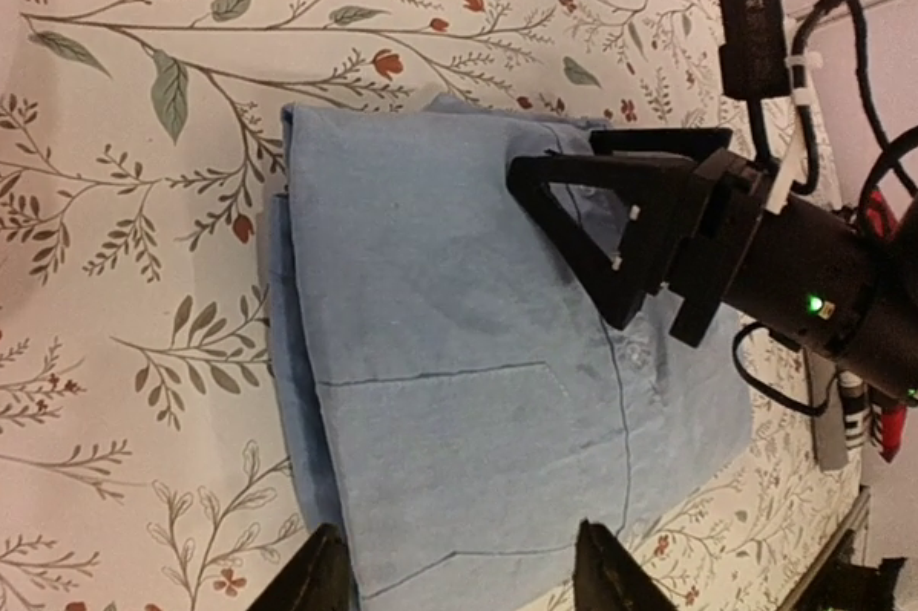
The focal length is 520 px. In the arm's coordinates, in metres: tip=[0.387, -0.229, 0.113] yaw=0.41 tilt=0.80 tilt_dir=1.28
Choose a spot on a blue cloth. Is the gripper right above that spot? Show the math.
Blue cloth: pixel (466, 411)
Where the gripper would land: (334, 473)
Offset right in the image: about 0.049 m
Offset up in the image: about 0.018 m
Image right, in the arm's axes = (cos(yaw), sin(yaw)) = (cos(0.41), sin(0.41)) = (0.917, 0.399)
Image up, in the arm's axes = (-sin(yaw), cos(yaw)) = (-0.399, 0.917)
Move = offset right * image right + offset up * image up = 0.049 * (0.917, 0.399) + 0.018 * (-0.399, 0.917) = (0.038, 0.036) m
New position = tip + move = (0.387, -0.229) + (0.038, 0.036) = (0.425, -0.193) m
Length of the move = sqrt(0.038^2 + 0.036^2) = 0.052 m
Lined up (within 0.02 m)? 0.052 >= 0.02, so no
